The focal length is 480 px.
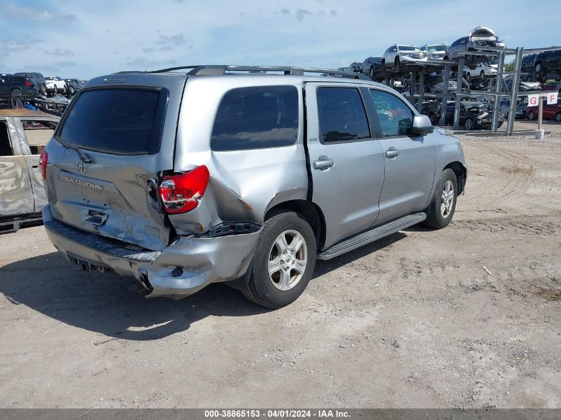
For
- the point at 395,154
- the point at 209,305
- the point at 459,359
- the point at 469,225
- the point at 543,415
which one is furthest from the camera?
the point at 469,225

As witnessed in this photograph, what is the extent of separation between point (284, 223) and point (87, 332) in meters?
1.81

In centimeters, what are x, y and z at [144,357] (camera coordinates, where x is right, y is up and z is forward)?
(-99, -107, 350)

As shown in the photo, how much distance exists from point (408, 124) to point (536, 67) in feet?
104

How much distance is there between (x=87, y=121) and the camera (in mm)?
4016

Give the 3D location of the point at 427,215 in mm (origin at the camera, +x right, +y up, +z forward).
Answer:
(1941, -79, 6336)

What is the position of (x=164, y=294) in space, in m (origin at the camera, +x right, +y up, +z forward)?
(-0.84, -0.61, 3.46)

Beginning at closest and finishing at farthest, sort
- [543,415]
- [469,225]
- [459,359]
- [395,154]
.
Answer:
[543,415], [459,359], [395,154], [469,225]

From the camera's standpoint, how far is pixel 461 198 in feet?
28.1

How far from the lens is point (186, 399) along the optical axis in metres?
3.03

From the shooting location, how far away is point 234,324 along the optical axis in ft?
13.1

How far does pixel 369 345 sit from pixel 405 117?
9.82 feet

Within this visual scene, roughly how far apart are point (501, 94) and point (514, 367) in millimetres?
19098

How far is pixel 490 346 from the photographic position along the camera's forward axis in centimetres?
359

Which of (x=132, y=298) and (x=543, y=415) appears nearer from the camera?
(x=543, y=415)

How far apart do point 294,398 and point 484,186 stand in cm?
790

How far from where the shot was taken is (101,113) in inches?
155

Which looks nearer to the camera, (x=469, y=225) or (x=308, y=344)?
(x=308, y=344)

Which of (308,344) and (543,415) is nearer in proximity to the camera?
(543,415)

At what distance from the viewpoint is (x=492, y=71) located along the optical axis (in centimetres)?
2733

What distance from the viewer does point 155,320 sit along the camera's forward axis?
407 centimetres

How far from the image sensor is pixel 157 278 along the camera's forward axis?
3.43 m

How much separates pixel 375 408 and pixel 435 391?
0.44 m
